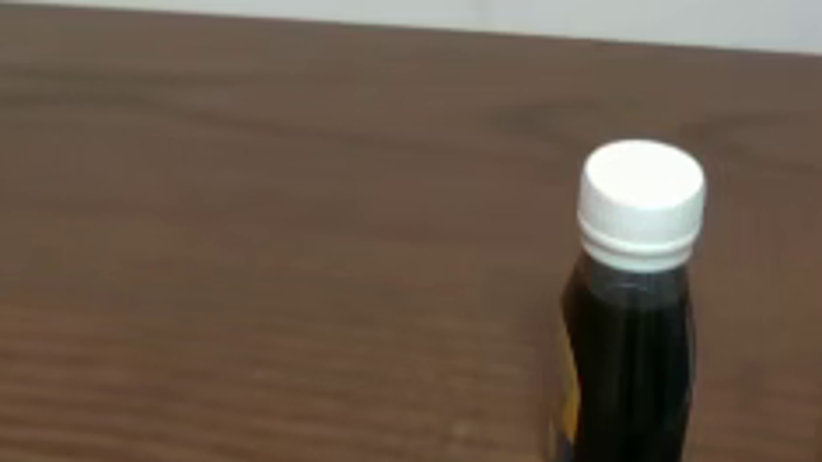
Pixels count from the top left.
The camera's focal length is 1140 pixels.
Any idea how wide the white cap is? 3 centimeters.
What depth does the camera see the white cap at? 27 centimeters.
